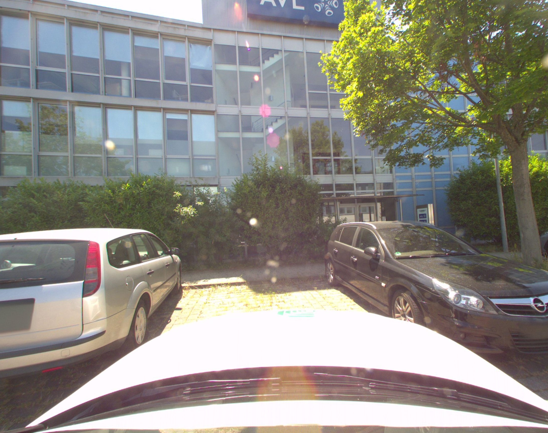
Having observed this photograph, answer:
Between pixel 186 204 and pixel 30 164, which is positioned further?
pixel 30 164

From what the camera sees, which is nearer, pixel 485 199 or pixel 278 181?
pixel 278 181

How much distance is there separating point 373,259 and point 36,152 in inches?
547

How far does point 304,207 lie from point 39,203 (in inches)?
317

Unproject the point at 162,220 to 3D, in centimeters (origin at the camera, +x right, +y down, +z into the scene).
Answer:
(-335, 12, 776)

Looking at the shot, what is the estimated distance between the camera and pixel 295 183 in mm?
8828

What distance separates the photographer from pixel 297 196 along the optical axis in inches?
333

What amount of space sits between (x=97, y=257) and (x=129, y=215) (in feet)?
18.6

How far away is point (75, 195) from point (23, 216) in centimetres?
132

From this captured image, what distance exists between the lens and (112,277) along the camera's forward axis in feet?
8.67

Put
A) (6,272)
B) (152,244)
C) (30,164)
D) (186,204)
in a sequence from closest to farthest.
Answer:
(6,272), (152,244), (186,204), (30,164)

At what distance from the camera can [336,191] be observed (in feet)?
42.7

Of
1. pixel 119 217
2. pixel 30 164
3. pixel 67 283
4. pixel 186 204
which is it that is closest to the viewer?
pixel 67 283

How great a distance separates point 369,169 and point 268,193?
10743 mm

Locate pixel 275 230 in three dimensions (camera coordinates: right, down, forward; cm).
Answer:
(9, 49, 847)

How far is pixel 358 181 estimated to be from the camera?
13.2m

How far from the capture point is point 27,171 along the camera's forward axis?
36.1ft

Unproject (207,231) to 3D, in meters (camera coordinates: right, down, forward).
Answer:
(-2.10, 0.48, 8.14)

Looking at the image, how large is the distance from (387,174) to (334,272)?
32.9 feet

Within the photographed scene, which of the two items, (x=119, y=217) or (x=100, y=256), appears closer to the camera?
(x=100, y=256)

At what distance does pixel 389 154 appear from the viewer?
6.52m

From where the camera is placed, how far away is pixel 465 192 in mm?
10636

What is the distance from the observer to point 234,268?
8.02 meters
